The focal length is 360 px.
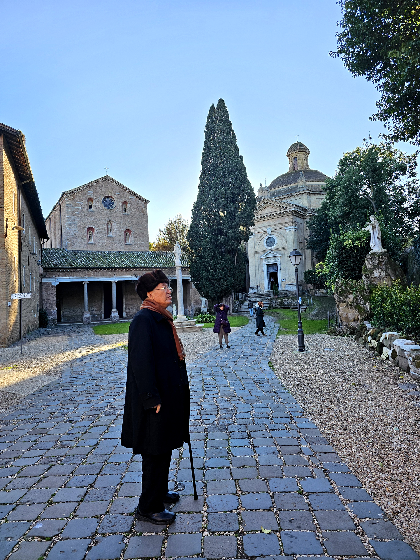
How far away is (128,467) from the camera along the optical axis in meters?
3.62

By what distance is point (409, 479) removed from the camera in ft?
10.4

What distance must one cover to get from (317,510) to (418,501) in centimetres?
82

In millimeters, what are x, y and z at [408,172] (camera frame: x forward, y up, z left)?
(26344, 7801, -14453)

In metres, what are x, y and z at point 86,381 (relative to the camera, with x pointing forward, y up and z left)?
(7.73, -2.17, 2.65)

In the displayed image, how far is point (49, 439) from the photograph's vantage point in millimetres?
4449

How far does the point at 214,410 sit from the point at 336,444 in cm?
195

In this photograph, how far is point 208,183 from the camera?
28.4 meters

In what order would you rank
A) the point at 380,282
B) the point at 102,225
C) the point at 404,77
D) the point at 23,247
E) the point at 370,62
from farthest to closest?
the point at 102,225
the point at 23,247
the point at 380,282
the point at 370,62
the point at 404,77

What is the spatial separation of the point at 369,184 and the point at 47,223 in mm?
36460

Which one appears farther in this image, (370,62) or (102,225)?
(102,225)

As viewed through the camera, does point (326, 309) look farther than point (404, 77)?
Yes

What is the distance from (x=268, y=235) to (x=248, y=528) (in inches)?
1564

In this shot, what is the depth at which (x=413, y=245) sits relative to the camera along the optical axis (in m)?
16.8

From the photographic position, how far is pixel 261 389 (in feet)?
21.4

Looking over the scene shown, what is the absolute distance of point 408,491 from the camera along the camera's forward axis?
2977 mm

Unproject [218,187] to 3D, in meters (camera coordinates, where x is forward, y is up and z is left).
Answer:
(27.80, 7.07, -0.68)

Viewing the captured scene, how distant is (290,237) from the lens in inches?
1542

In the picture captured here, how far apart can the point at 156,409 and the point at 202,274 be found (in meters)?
24.8

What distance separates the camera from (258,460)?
3619 millimetres

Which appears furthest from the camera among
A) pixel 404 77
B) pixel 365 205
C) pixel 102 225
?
pixel 102 225

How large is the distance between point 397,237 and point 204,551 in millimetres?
22664

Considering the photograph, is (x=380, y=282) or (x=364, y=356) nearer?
(x=364, y=356)
